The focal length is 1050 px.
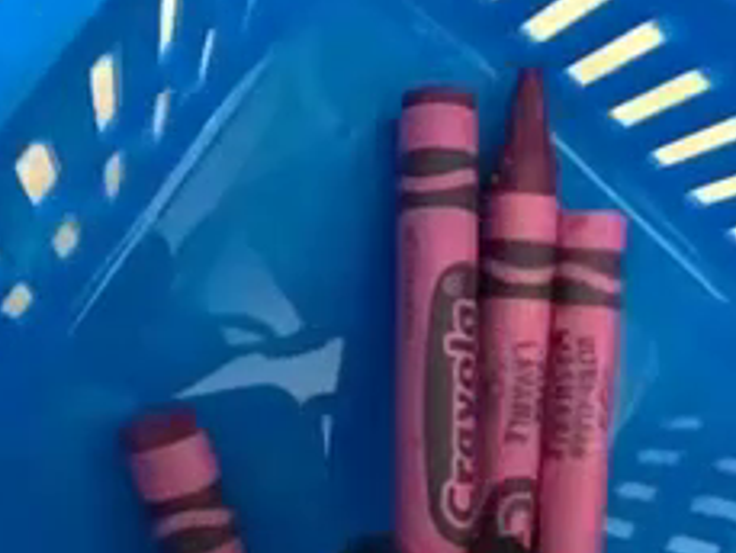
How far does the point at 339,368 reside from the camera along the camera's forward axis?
115 millimetres

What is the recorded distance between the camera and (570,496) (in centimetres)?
10.9

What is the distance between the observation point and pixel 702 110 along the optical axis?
11.3 centimetres

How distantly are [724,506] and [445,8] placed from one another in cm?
6.9

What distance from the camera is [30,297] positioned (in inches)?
3.92

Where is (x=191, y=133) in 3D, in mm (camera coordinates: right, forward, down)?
(-18, 109, -14)

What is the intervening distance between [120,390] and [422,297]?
0.107ft

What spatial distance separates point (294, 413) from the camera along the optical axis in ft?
0.372

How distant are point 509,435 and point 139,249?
4.3 centimetres

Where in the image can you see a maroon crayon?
(441,323)

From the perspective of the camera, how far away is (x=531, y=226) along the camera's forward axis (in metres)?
0.110

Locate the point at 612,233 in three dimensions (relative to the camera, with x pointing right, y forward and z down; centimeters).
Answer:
(2.6, 11.5, -0.4)

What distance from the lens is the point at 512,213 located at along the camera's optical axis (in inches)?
4.33

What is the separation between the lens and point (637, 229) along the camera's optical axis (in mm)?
127

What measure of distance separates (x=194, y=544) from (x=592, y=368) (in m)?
0.046
